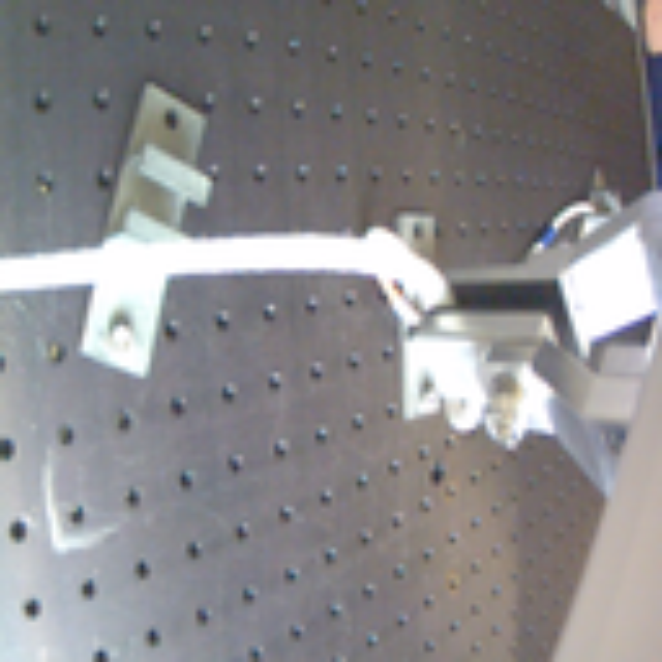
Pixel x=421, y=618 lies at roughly 13 inches from the camera.
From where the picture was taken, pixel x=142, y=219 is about 8 inches away.
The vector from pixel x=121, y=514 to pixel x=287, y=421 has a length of 3 inches.
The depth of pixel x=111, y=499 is 8 inches.
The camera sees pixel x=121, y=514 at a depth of 8 inches.
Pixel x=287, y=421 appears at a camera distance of 10 inches.
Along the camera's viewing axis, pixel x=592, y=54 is 19 inches out.
